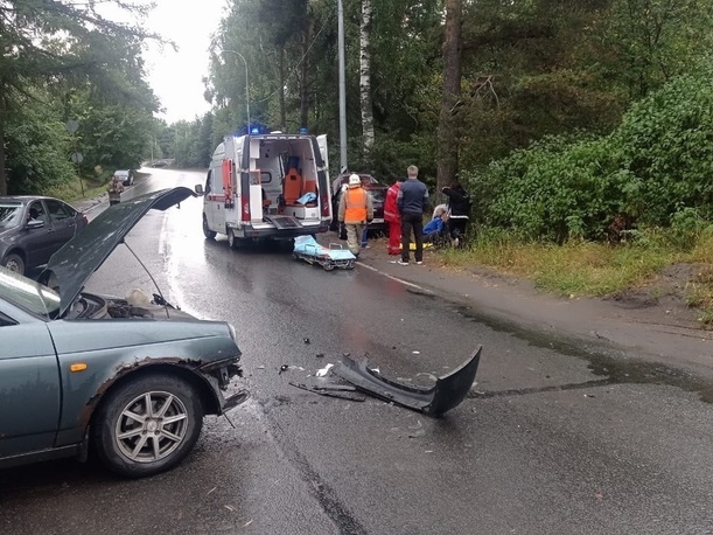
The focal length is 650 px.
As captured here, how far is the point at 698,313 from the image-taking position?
305 inches

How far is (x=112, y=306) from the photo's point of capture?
4.57 metres

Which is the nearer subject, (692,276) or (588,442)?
(588,442)

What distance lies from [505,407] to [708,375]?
2.28 meters

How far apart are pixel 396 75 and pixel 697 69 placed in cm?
1325

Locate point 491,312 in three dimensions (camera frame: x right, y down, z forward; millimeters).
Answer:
(1880, 621, 8934)

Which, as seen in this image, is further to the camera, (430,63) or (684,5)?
(430,63)

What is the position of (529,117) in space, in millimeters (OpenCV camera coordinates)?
(3694, -3206, 13606)

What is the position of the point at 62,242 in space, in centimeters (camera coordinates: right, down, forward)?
(-555, -48, 1234)

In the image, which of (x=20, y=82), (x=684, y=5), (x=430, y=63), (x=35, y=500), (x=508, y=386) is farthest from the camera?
(x=430, y=63)

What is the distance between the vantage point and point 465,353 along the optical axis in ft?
22.2

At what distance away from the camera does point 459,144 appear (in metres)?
14.7

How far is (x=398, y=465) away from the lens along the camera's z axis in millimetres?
4108

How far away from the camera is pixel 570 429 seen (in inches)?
185

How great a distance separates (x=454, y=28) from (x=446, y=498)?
517 inches

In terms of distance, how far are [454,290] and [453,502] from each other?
7.03 meters

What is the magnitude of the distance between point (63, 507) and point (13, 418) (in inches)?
22.5

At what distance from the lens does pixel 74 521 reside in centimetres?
350

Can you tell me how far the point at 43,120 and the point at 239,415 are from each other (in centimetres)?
3118

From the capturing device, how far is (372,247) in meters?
15.8

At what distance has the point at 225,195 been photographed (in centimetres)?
1483

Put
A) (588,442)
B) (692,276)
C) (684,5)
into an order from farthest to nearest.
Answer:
(684,5) > (692,276) > (588,442)
